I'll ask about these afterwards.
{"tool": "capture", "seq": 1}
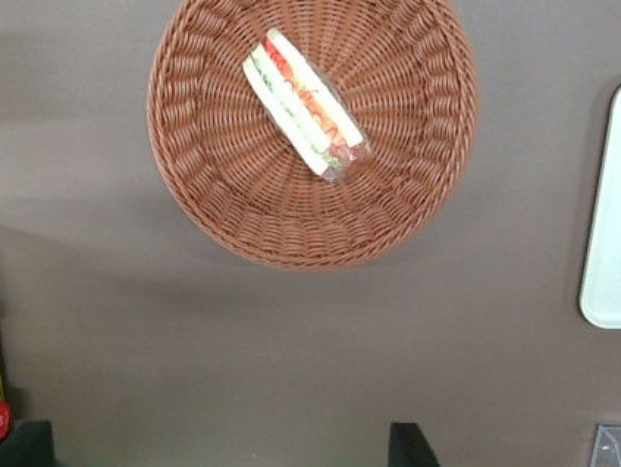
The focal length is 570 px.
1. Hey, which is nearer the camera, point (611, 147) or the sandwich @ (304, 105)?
The sandwich @ (304, 105)
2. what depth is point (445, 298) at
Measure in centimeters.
Approx. 63 centimeters
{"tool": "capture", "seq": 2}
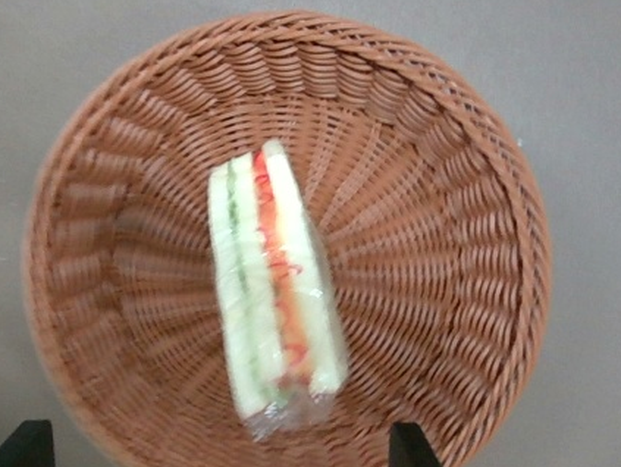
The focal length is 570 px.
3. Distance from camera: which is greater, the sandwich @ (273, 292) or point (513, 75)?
Point (513, 75)
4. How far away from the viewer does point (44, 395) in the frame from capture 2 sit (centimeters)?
Approx. 38 centimeters
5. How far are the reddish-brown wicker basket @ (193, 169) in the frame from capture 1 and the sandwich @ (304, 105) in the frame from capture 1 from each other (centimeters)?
Approx. 14 centimeters
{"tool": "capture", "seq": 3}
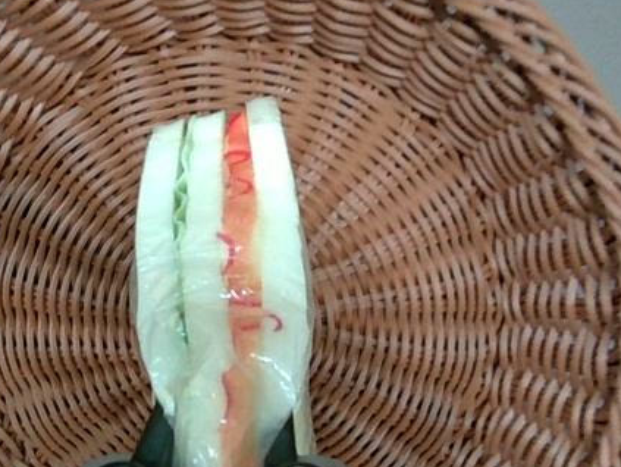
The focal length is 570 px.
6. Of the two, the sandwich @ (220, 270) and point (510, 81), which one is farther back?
Point (510, 81)
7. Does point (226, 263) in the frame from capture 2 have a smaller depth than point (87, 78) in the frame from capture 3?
No
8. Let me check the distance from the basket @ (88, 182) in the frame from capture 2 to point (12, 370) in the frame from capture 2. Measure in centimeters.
Approx. 16 centimeters
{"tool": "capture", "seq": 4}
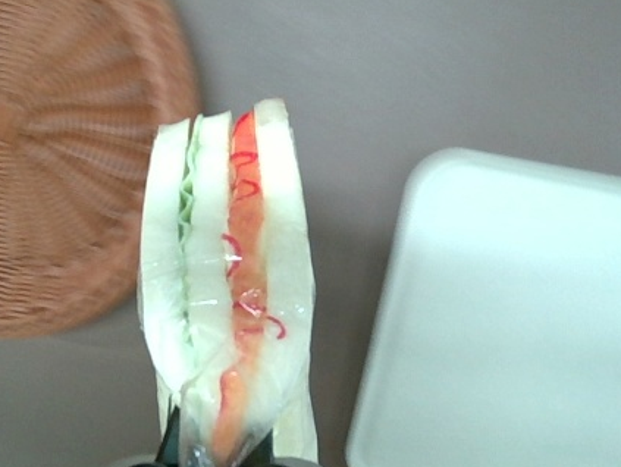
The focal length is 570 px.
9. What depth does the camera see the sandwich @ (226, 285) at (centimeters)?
Approx. 14 centimeters
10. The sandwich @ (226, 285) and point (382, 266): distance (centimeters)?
Approx. 28 centimeters
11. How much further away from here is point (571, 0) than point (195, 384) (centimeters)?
Approx. 25 centimeters
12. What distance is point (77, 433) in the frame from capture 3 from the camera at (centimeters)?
Approx. 23 centimeters
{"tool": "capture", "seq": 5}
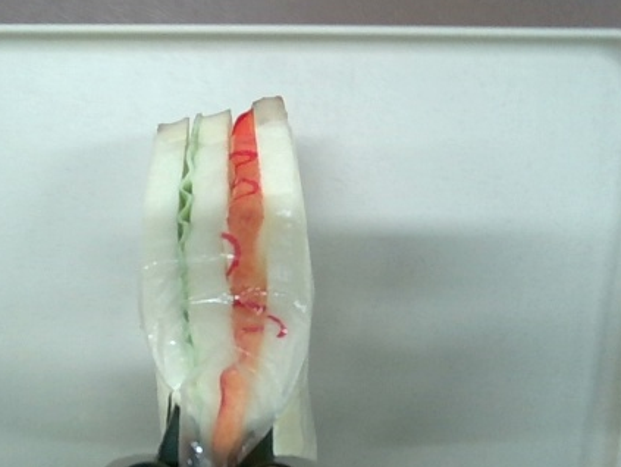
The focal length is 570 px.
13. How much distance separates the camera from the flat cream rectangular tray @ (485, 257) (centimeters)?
Approx. 29 centimeters
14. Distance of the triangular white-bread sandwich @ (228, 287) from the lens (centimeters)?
Approx. 15 centimeters
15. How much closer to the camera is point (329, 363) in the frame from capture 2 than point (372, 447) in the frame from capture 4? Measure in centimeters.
18 centimeters
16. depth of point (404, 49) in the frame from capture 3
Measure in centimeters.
Approx. 21 centimeters
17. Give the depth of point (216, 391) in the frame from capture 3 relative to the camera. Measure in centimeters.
Approx. 14 centimeters
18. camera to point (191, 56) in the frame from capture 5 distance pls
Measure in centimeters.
Approx. 26 centimeters
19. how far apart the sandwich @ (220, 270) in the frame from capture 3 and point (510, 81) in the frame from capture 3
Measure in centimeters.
Approx. 11 centimeters
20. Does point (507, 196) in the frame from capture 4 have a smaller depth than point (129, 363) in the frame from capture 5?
No
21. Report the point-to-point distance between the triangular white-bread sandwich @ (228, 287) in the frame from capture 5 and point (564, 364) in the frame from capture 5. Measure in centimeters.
Approx. 22 centimeters
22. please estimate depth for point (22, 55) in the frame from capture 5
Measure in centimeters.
Approx. 25 centimeters
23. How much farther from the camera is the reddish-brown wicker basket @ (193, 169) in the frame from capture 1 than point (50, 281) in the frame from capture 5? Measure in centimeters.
28 centimeters
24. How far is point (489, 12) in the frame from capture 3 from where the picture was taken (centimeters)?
Approx. 18 centimeters
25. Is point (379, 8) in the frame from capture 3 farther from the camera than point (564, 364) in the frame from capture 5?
No
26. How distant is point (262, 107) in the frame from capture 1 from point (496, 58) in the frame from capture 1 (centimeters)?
Approx. 23 centimeters
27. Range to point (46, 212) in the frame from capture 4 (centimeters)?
Approx. 40 centimeters
